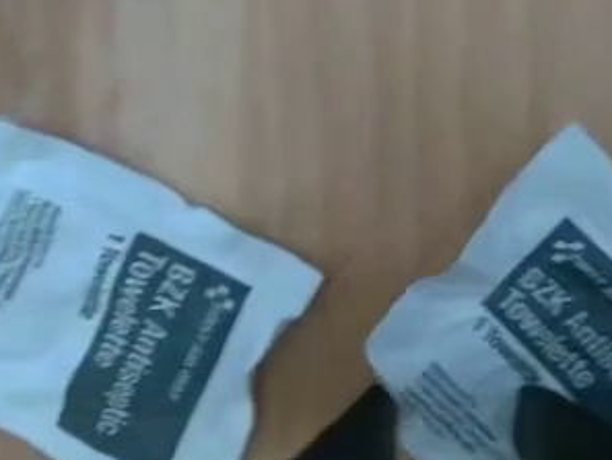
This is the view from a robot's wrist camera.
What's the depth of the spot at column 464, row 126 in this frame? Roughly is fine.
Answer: 9 cm
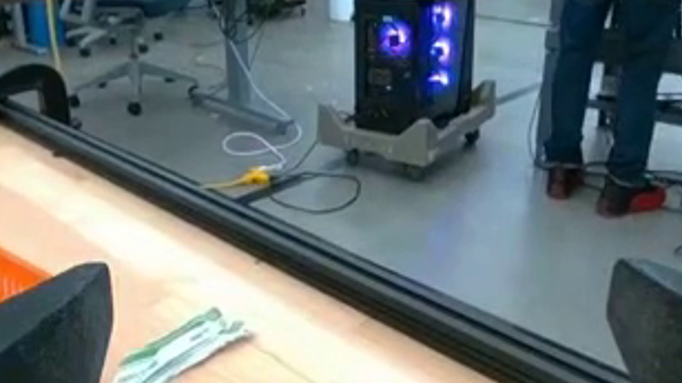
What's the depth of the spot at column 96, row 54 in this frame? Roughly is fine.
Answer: 354 cm
